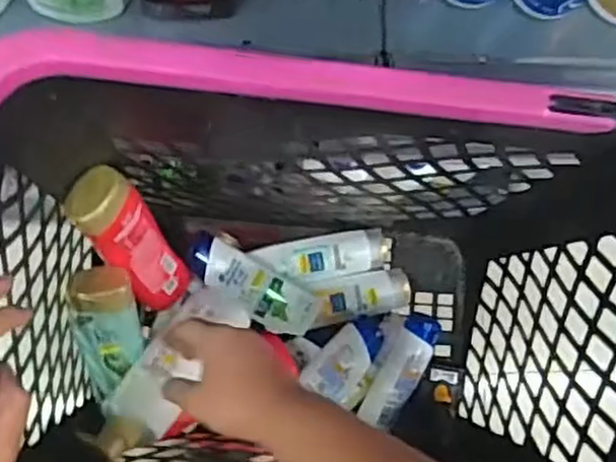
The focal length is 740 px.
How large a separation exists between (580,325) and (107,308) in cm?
46.5

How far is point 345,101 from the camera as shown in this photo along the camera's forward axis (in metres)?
0.55

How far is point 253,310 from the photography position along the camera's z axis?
84.3cm

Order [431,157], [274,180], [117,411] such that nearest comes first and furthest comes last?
1. [431,157]
2. [117,411]
3. [274,180]

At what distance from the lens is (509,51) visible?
0.73 m

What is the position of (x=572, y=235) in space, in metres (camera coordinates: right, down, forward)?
(0.257, 0.006, 0.728)

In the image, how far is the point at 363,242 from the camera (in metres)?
0.91

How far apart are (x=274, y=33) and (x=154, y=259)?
0.967 ft

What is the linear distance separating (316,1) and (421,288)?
0.46 meters

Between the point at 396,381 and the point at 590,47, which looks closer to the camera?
the point at 590,47

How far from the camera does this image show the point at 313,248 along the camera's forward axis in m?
0.90

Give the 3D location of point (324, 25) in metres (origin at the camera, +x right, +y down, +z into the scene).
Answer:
(0.013, -0.168, 0.632)

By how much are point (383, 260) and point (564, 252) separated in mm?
247

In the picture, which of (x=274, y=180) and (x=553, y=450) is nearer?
(x=553, y=450)

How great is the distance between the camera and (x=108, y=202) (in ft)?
2.27

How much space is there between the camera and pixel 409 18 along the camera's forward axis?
65.1 centimetres

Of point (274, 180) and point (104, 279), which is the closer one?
point (104, 279)

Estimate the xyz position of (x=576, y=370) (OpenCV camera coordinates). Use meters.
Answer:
(0.259, 0.135, 0.712)

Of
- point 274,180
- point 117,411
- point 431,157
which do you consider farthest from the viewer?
point 274,180

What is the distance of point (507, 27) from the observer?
2.317 ft

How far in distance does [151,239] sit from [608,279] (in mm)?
447

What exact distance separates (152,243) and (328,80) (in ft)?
1.05

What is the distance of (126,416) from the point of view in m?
0.72
